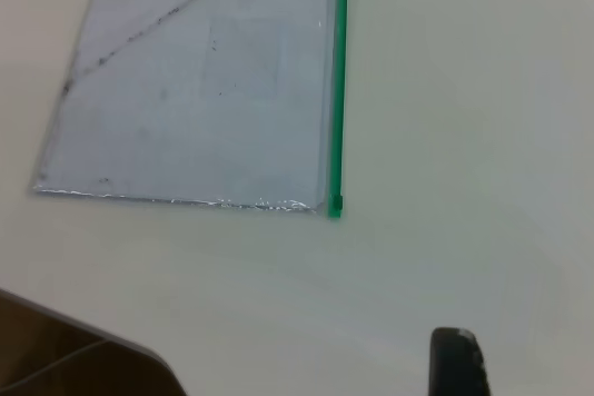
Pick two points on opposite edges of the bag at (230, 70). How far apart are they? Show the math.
Real size ~ 23.6 cm
Edge pixels: (69, 67), (344, 73)
Size in the image = sqrt((344 - 69)**2 + (73 - 67)**2) = 275 px
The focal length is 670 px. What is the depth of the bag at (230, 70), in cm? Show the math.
Depth = focal length * real size / size in the image = 670 * 23.6 / 275 = 57.5 cm
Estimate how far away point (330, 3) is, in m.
0.649
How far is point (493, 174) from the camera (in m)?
0.563
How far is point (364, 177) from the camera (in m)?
0.551
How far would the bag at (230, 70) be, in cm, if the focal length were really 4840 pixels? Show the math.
Depth = focal length * real size / size in the image = 4840 * 23.6 / 275 = 415.4 cm
